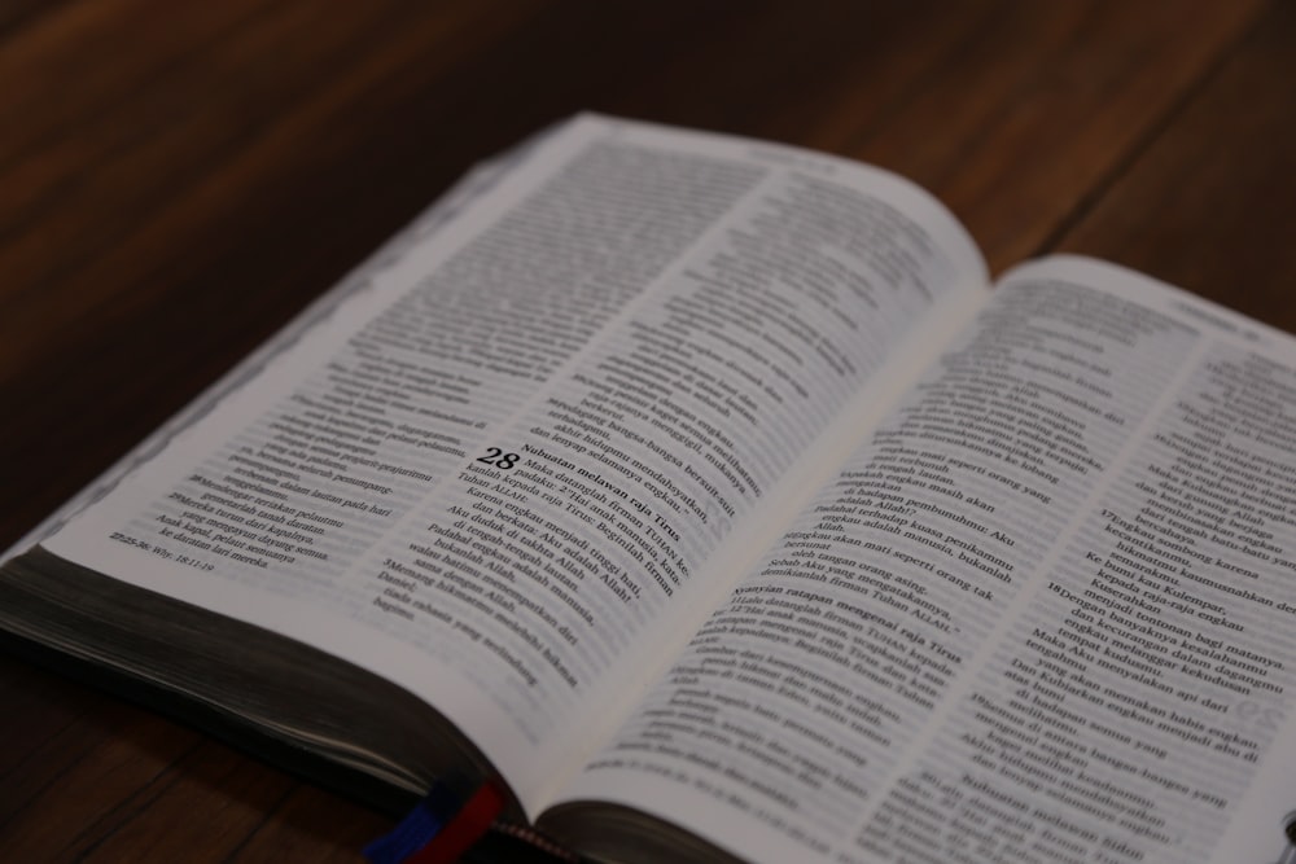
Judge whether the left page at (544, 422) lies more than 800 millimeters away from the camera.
nope

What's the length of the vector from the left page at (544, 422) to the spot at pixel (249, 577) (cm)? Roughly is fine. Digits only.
7

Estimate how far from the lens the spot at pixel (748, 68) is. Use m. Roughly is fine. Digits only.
0.56

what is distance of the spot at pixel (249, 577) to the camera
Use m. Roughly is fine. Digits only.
0.39

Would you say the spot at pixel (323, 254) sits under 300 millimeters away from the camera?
nope

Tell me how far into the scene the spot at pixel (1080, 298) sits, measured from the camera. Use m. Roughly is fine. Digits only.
0.45

